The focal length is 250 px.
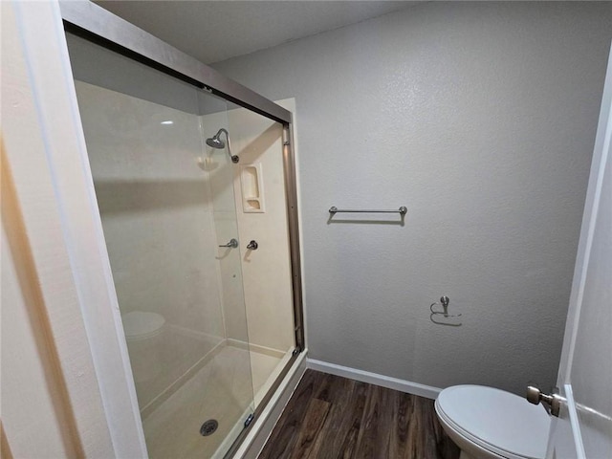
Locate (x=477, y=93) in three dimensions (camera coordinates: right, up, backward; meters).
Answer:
(0.86, 0.69, -1.25)

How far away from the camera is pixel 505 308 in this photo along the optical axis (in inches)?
54.0

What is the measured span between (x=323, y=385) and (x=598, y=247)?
173 cm

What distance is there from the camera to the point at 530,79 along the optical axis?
1.16 metres

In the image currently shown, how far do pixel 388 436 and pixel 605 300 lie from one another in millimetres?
1411

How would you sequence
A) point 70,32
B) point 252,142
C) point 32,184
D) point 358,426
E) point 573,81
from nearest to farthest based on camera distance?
1. point 32,184
2. point 70,32
3. point 573,81
4. point 358,426
5. point 252,142

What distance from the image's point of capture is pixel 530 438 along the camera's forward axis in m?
1.03

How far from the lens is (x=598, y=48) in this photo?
3.47 ft

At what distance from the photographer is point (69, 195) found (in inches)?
16.1

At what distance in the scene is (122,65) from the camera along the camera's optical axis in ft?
3.08

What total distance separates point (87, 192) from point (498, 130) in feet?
5.34

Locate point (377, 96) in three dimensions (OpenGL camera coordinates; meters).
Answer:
(0.41, 0.76, -1.42)

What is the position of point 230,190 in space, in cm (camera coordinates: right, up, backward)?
(-56, 29, -184)

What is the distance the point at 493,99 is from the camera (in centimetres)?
123

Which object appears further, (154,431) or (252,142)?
(252,142)

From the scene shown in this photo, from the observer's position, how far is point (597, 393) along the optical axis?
43cm

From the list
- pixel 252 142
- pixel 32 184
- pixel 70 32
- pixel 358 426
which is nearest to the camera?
pixel 32 184

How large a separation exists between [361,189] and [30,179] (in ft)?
4.65

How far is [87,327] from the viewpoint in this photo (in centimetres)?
43

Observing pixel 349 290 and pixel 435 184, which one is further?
pixel 349 290

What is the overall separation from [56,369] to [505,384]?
202 cm

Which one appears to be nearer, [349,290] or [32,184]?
[32,184]

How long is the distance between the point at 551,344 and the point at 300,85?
205 cm
